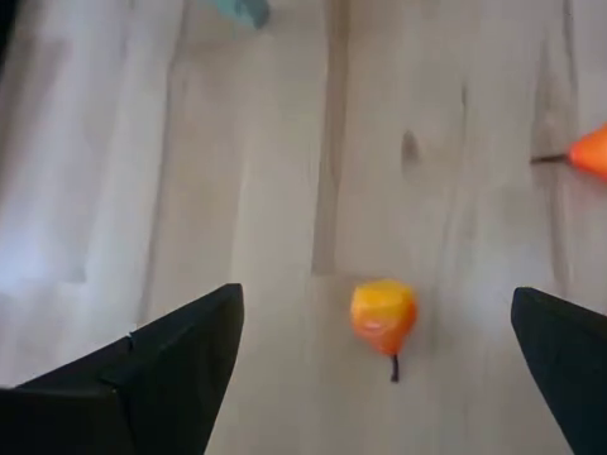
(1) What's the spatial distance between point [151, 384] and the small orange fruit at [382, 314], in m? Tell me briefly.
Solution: The distance from point [151, 384] to the small orange fruit at [382, 314] is 0.116 m.
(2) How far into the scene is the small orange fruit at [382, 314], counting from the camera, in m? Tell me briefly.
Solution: The small orange fruit at [382, 314] lies at roughly 0.168 m from the camera.
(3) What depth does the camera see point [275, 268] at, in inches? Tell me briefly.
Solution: Point [275, 268] sits 8.4 in from the camera.
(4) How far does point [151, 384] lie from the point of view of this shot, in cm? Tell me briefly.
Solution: The camera sees point [151, 384] at a depth of 6.7 cm.
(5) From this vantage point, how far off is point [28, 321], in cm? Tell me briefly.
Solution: The depth of point [28, 321] is 24.4 cm.
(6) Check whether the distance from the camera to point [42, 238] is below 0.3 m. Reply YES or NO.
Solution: YES.
